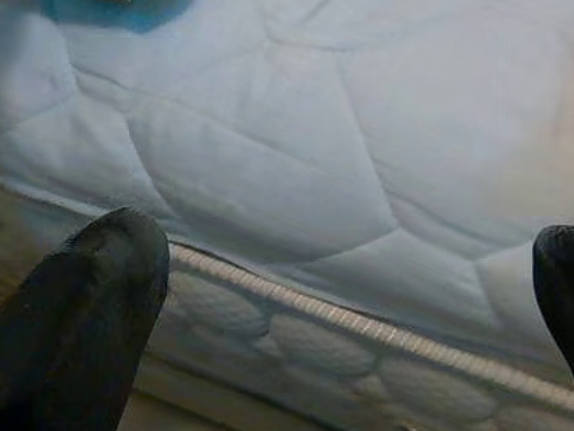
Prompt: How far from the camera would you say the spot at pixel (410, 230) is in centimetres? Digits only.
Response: 25.8

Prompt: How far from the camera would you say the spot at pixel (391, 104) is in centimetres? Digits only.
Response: 26.0

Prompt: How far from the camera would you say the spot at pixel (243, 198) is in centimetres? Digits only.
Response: 28.5

